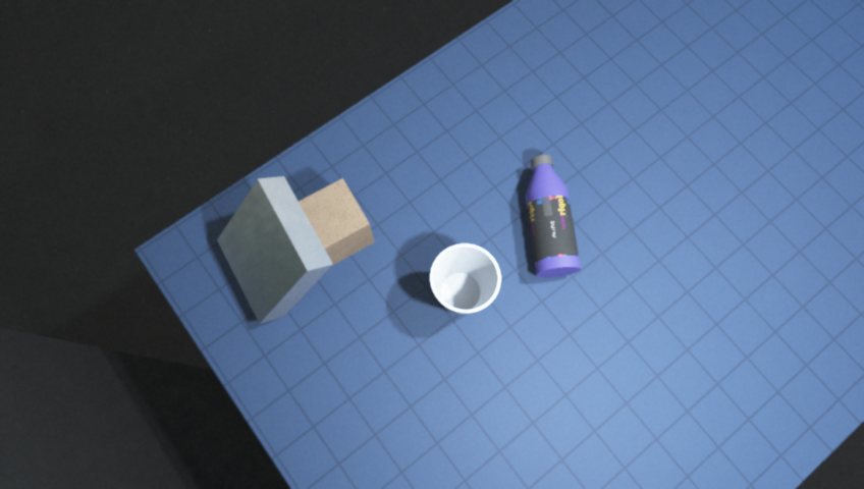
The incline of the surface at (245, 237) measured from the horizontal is 48°.
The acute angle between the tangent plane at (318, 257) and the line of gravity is 48°.
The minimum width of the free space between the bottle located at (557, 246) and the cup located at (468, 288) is 7 cm.
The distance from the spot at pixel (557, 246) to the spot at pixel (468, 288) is 13 cm.
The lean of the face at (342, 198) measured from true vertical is 90°.
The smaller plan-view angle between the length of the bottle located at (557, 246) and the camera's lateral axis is 85°.
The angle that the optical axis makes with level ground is 74°.
